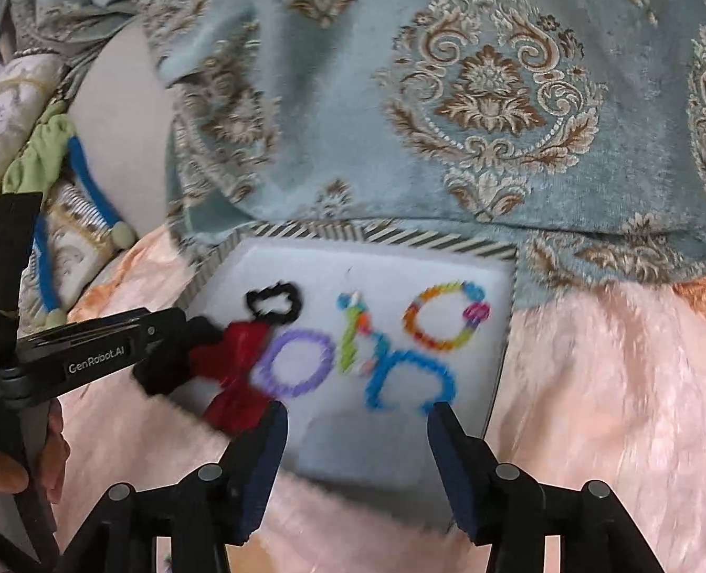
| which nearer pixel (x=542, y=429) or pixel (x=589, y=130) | pixel (x=542, y=429) |
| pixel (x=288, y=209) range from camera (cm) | 40.1 |
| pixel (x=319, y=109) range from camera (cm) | 32.0 |
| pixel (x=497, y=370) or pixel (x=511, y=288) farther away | pixel (x=511, y=288) |
